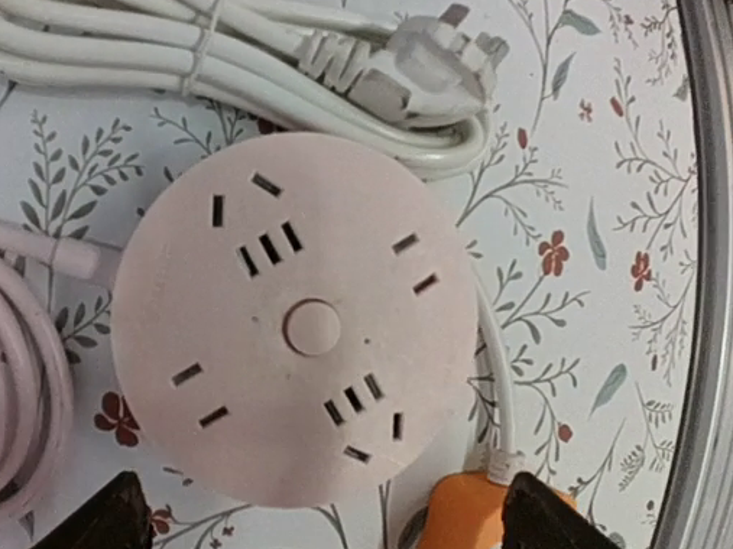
So how far away from us is the round pink socket hub at (x=292, y=324) in this picture? Reply in plain English. Answer: Roughly 120 mm from the viewpoint.
Sideways move to line up with the round pink socket hub at (x=292, y=324), please. Reply in plain English. Answer: Maybe 8 mm left.
